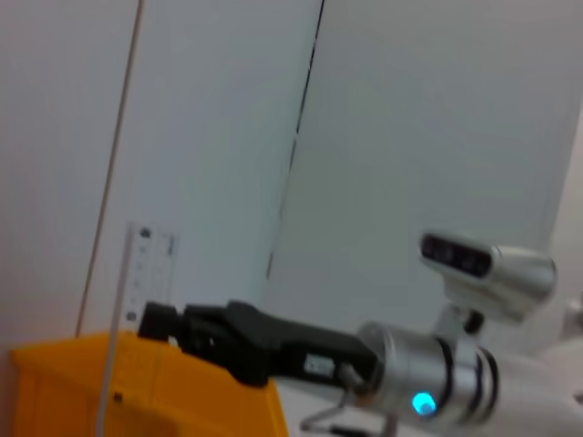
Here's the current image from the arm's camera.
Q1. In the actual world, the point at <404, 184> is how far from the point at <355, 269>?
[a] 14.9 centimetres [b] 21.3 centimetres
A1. [a]

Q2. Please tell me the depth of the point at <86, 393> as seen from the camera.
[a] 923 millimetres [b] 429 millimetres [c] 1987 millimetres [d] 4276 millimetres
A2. [b]

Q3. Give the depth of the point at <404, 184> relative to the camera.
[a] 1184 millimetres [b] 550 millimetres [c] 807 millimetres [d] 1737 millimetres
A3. [c]

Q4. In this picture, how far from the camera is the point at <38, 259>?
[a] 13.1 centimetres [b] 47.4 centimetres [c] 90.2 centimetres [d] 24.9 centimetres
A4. [b]

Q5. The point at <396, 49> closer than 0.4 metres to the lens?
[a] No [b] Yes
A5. [a]

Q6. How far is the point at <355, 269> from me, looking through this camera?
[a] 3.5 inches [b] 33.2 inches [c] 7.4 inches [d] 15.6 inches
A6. [b]

